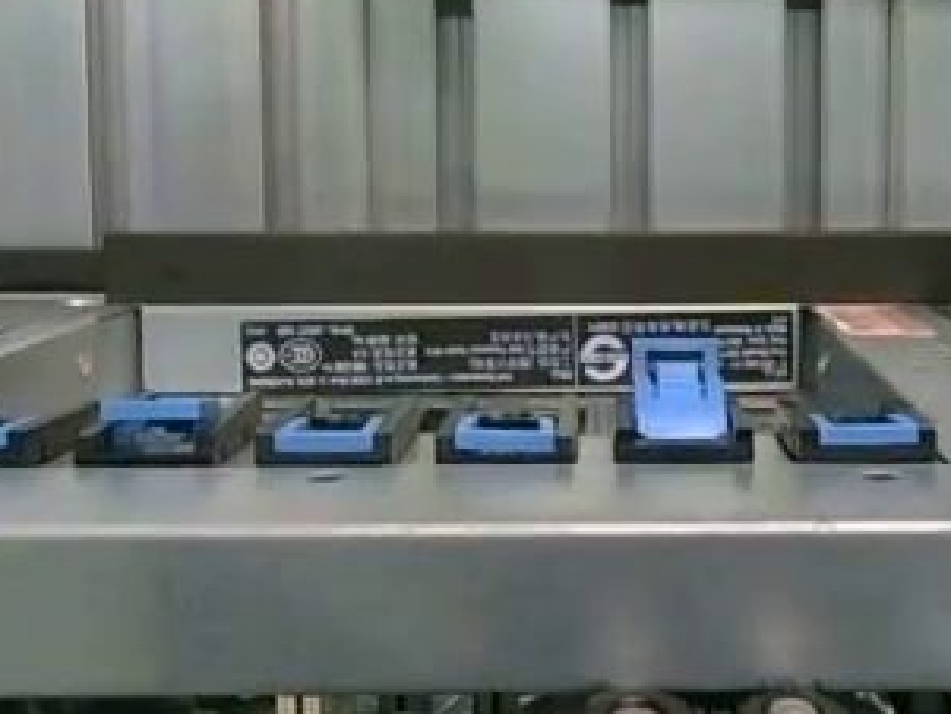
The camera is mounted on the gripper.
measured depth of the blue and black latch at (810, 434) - 142 mm
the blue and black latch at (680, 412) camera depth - 150 mm
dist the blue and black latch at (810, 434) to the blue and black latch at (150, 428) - 76 mm
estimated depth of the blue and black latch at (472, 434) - 142 mm
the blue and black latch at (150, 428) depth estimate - 142 mm
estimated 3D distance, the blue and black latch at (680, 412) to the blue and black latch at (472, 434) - 25 mm
